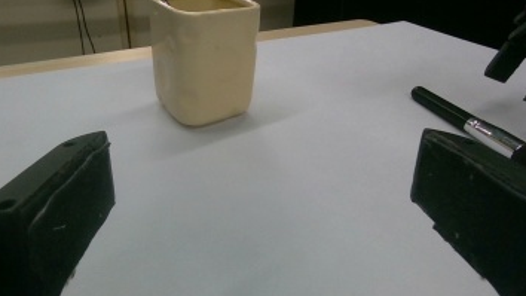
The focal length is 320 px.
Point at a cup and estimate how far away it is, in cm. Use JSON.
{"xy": [205, 55], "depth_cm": 26.4}
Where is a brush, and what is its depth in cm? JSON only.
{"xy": [468, 122], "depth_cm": 31.8}
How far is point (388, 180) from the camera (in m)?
0.259
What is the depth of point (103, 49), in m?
1.431
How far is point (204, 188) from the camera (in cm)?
24.2
